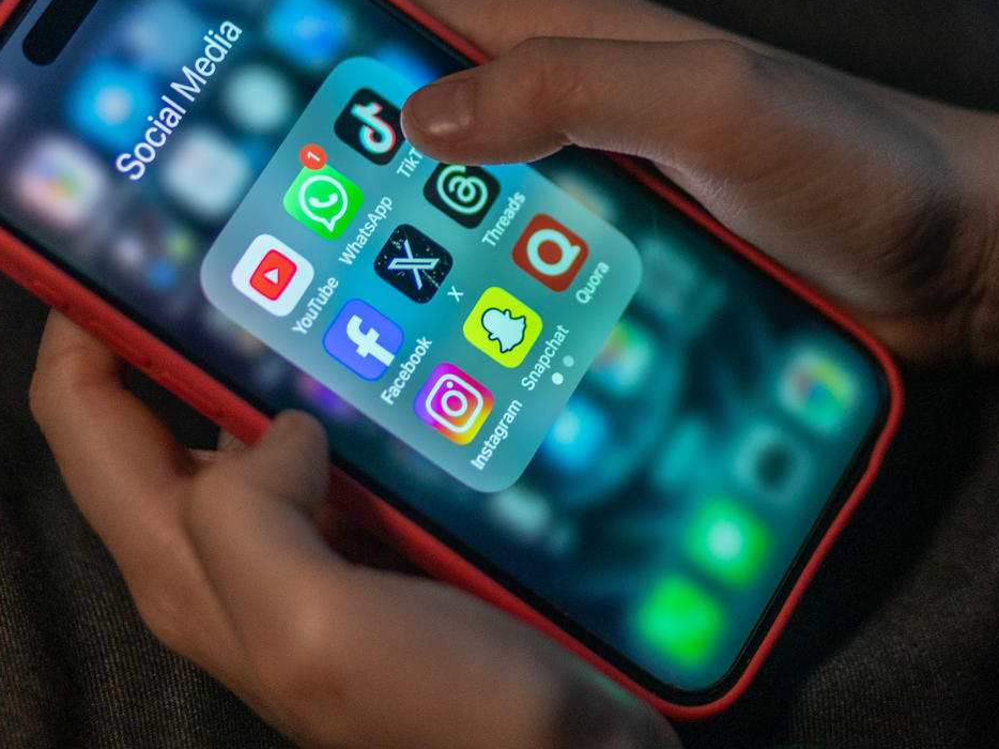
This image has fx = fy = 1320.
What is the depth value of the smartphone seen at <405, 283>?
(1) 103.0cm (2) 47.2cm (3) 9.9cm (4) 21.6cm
4

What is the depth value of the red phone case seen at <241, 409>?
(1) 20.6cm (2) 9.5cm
1

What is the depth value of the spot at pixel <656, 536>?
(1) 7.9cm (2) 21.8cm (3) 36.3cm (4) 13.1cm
2

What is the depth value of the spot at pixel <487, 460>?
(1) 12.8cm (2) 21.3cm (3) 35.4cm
2

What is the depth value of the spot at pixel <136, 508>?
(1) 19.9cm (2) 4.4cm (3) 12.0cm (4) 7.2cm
1

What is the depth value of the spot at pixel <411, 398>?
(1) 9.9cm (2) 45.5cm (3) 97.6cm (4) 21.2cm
4

